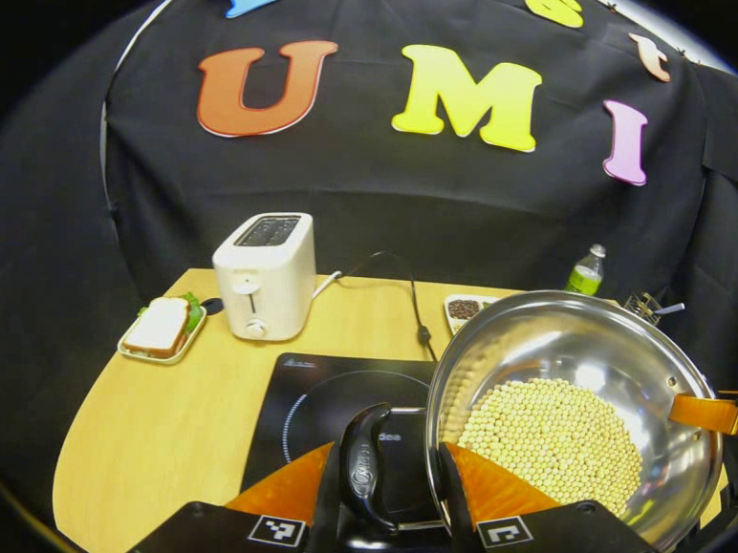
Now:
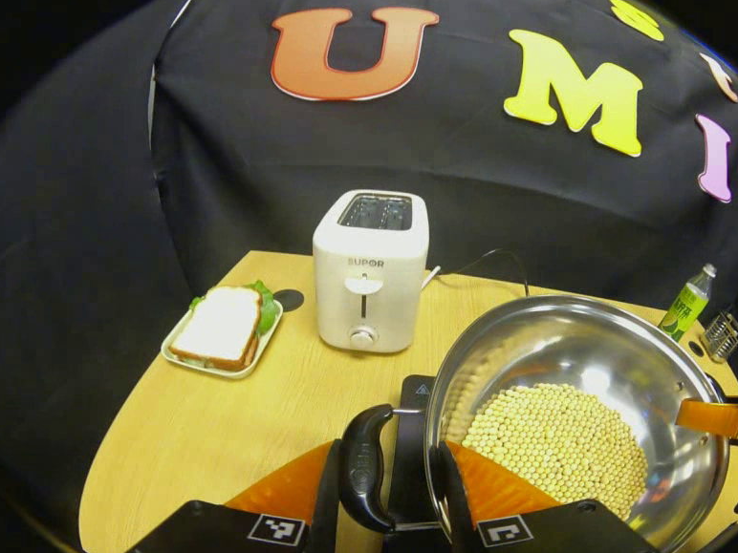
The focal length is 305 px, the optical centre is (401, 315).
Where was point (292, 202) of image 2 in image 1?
[218, 225]
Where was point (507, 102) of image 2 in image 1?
[395, 119]
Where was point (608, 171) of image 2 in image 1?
[501, 169]
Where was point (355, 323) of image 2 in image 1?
[248, 318]
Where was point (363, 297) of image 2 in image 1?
[250, 297]
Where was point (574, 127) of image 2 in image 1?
[461, 133]
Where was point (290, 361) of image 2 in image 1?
[211, 351]
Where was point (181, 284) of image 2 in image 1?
[134, 297]
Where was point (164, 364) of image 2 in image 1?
[120, 357]
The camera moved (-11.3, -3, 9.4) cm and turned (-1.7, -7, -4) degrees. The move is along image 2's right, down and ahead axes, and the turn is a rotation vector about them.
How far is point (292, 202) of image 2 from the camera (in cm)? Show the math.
In image 1: (218, 225)
Lens distortion: too large to triangulate
Depth ≈ 52.2 cm
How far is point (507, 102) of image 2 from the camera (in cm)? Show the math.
In image 1: (395, 119)
Lens distortion: too large to triangulate
Depth ≈ 41.5 cm
